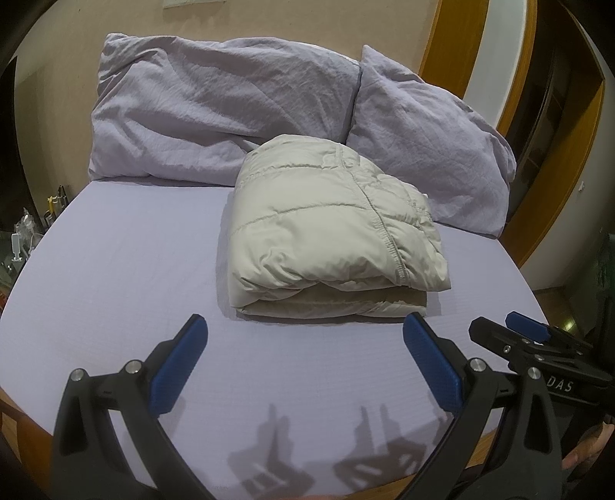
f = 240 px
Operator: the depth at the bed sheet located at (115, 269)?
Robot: 24.8 cm.
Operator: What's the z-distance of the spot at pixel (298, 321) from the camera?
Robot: 27.1 cm.
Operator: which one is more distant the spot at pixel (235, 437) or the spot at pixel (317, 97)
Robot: The spot at pixel (317, 97).
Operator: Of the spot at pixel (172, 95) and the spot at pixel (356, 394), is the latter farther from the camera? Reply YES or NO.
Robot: NO.
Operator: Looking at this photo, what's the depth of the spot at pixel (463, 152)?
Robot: 42.6 cm.
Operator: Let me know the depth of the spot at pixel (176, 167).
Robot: 38.8 cm.
